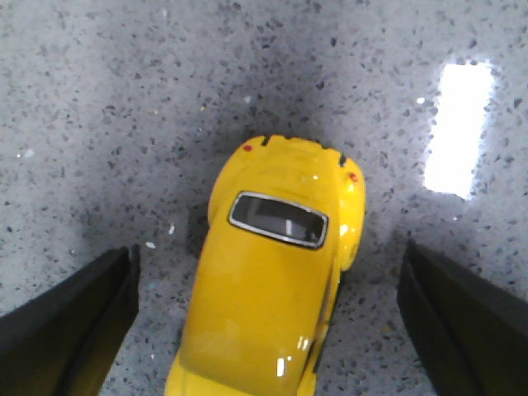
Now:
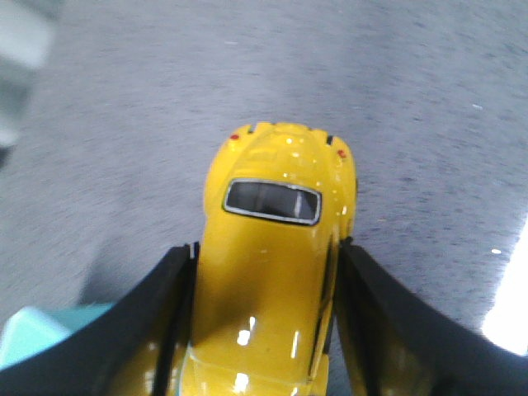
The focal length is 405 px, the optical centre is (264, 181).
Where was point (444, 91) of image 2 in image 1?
out of view
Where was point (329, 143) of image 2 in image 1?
moved
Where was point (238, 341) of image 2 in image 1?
moved
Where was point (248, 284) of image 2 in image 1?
moved
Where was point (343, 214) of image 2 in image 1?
moved
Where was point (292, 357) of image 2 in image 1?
moved
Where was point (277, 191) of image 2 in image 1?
moved
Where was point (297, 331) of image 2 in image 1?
moved
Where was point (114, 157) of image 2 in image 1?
out of view
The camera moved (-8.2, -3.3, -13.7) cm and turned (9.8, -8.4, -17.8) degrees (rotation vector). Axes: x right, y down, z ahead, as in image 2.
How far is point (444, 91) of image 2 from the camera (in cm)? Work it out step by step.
Match in image 1: out of view, so can't triangulate
Depth by eye ≈ 28.1 cm
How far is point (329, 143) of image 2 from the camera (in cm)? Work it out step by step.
Match in image 1: it moved, so can't triangulate
Depth by eye ≈ 12.3 cm
